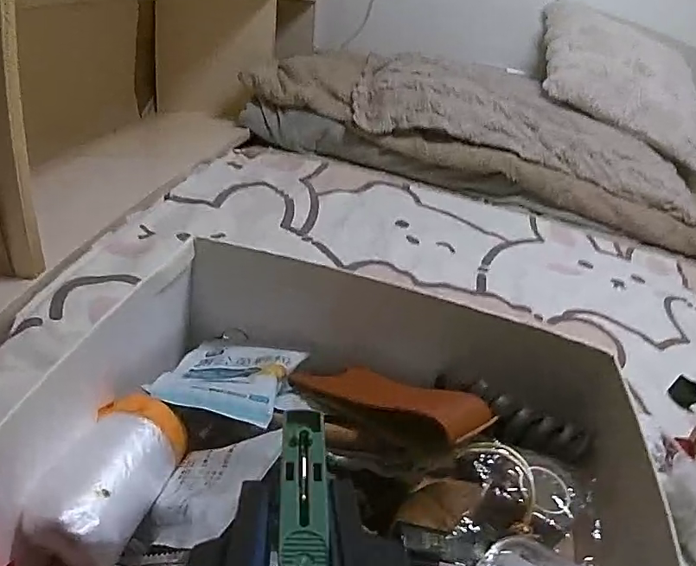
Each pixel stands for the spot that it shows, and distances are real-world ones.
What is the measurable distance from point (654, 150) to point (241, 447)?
3.527 feet

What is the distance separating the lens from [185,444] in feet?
0.767

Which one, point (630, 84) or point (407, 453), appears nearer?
point (407, 453)

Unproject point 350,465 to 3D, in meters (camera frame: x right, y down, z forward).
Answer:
(0.002, 0.084, 0.237)

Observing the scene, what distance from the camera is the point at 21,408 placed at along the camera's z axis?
0.162m

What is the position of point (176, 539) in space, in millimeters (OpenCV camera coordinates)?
(-63, 94, 173)

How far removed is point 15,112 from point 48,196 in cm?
25.6

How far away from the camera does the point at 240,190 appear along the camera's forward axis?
0.680 metres

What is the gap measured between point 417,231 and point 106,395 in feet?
1.714

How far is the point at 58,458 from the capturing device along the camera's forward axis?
7.38 inches

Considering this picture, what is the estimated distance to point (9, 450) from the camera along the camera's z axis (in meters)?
0.156

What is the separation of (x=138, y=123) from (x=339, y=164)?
15.69 inches

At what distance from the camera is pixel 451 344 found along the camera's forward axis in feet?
1.001

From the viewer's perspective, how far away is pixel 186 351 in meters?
0.328

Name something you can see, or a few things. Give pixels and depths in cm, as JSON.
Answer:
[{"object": "white box", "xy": [637, 455], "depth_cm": 22.2}, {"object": "green utility knife", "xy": [301, 495], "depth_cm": 10.5}]

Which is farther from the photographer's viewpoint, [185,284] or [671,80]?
[671,80]

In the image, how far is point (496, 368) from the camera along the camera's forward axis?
0.997ft
